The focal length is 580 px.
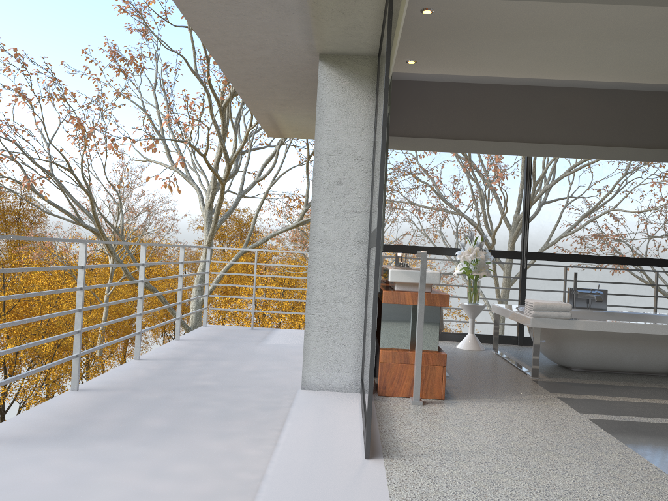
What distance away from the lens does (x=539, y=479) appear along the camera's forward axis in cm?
254

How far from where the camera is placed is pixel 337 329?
156 inches

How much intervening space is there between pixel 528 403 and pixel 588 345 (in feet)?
4.68

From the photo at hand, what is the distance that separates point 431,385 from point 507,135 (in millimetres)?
3813

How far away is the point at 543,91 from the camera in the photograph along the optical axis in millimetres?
6675

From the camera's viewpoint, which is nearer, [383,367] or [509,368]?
[383,367]

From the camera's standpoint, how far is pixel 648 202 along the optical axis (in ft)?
27.1

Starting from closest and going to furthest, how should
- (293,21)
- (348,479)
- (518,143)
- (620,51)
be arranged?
(348,479) → (293,21) → (620,51) → (518,143)

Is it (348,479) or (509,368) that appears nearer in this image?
(348,479)

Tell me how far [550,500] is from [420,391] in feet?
5.21

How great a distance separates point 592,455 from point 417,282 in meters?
1.49

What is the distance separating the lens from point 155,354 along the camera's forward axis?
4940 mm

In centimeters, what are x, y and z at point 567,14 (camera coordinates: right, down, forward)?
(171, -169, 423)

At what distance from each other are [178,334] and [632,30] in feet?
15.7

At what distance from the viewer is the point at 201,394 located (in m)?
3.68

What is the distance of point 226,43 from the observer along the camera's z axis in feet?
12.7

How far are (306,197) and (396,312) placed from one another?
45.9ft

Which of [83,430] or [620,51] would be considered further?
[620,51]

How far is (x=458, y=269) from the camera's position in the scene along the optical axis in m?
6.25

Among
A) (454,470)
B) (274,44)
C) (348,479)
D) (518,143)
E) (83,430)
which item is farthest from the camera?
(518,143)

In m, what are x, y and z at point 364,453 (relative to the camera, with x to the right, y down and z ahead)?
(0.14, 0.97, 2.69)

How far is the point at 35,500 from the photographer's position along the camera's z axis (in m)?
2.08

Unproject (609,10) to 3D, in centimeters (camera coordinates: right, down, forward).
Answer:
(197, -168, 413)
